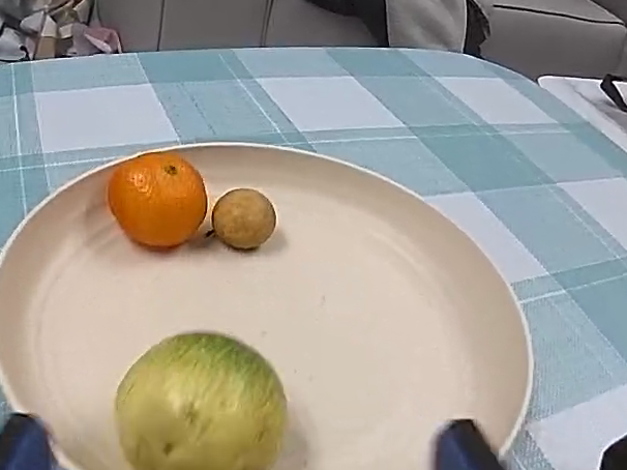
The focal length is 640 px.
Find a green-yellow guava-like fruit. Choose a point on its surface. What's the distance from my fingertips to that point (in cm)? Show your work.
Where the fingertips would meet: pixel (239, 421), depth ≈ 13.1 cm
Green-yellow guava-like fruit: pixel (202, 420), depth ≈ 15.1 cm
Forward = object depth - fingertip depth = 15.1 - 13.1 = 2.0 cm
Right of the fingertips ≈ -0.9 cm
Down from the fingertips ≈ 0.5 cm
Total distance = √(forward² + right² + down²) = √(2.0² + (-0.9)² + 0.5²) = 2.2 cm
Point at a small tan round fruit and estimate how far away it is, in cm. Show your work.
Position in the image: (244, 218)
Edges: (211, 219), (276, 219)
Size in pixels = 276 - 211 = 65 px
Actual size ≈ 2.7 cm
Distance from the camera = focal length · actual size / size in pixels = 640 · 2.7 / 65 = 26.6 cm
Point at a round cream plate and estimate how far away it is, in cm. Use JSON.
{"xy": [362, 269], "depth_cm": 27.3}
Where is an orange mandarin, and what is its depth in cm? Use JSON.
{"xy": [157, 199], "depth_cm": 24.8}
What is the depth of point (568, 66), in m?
1.245
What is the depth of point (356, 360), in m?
0.234
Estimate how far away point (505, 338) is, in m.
0.226
